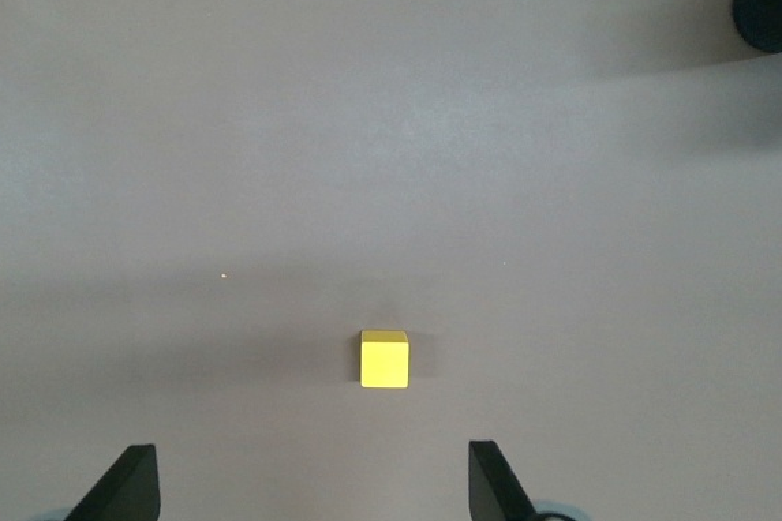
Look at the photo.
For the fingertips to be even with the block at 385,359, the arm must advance 38 cm.
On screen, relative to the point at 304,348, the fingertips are lower.
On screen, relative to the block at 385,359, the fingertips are lower.
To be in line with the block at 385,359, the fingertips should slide 5 cm to the right.
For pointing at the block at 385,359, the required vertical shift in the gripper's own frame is down.
